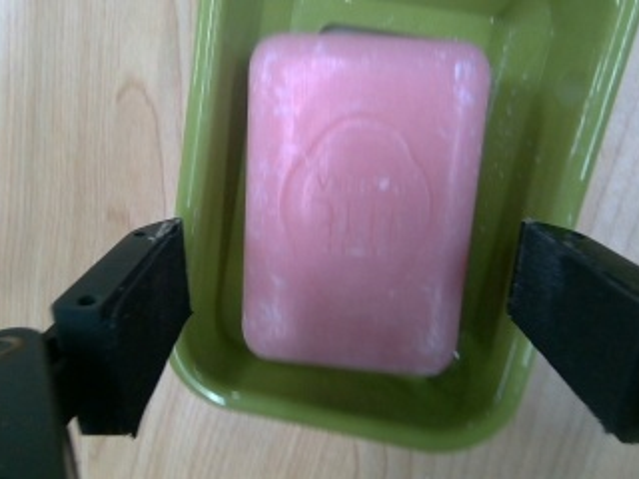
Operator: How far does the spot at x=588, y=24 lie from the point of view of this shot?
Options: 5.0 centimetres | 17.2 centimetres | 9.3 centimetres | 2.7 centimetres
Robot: 9.3 centimetres
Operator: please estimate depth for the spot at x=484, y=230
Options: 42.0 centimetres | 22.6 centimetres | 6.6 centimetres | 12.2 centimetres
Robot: 12.2 centimetres
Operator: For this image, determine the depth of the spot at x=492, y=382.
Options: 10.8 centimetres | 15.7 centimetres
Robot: 10.8 centimetres
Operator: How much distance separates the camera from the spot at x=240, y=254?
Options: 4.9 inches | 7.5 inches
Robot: 4.9 inches
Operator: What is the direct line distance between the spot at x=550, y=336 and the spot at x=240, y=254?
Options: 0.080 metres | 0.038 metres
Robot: 0.080 metres
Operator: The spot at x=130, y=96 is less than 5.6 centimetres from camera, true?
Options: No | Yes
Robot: No
